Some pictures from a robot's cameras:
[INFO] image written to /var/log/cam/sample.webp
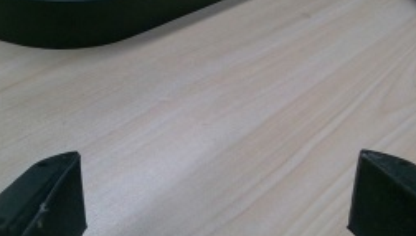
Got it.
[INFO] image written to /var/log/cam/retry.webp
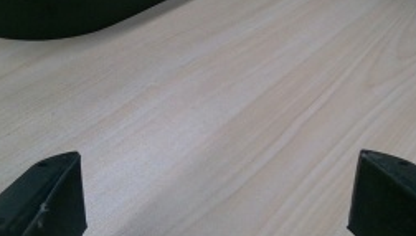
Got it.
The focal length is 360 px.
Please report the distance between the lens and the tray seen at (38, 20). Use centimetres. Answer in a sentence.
From where the picture was taken, the tray seen at (38, 20) is about 16.7 centimeters away.
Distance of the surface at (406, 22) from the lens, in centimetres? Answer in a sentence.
By my estimate, the surface at (406, 22) is 26.4 centimeters from the camera.
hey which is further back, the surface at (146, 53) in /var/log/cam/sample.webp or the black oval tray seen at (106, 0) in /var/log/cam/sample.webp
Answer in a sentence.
Comparing how far the surface at (146, 53) in /var/log/cam/sample.webp and the black oval tray seen at (106, 0) in /var/log/cam/sample.webp are from the camera, the farther is the surface at (146, 53) in /var/log/cam/sample.webp.
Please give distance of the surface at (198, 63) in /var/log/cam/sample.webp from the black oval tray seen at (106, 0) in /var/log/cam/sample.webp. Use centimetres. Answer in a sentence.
The straight-line distance between the surface at (198, 63) in /var/log/cam/sample.webp and the black oval tray seen at (106, 0) in /var/log/cam/sample.webp is 5.8 centimeters.
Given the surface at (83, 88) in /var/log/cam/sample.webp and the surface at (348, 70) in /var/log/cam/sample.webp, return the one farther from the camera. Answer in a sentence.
Looking at the surface at (83, 88) in /var/log/cam/sample.webp and the surface at (348, 70) in /var/log/cam/sample.webp, the one further back is the surface at (348, 70) in /var/log/cam/sample.webp.
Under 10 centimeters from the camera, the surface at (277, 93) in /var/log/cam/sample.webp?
No.
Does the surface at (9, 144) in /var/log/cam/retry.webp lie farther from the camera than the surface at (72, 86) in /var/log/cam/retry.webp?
No.
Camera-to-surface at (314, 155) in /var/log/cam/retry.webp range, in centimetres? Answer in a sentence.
The z-distance from the camera to the surface at (314, 155) in /var/log/cam/retry.webp is 18.0 centimeters.
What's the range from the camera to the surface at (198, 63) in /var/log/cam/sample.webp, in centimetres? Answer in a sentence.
The camera is separated from the surface at (198, 63) in /var/log/cam/sample.webp by 19.9 centimeters.
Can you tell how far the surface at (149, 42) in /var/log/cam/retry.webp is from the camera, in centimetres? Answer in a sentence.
Looking through the camera, the surface at (149, 42) in /var/log/cam/retry.webp is about 19.5 centimeters away.
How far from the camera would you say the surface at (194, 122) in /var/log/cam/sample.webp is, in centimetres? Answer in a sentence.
The range from the camera to the surface at (194, 122) in /var/log/cam/sample.webp is 17.6 centimeters.
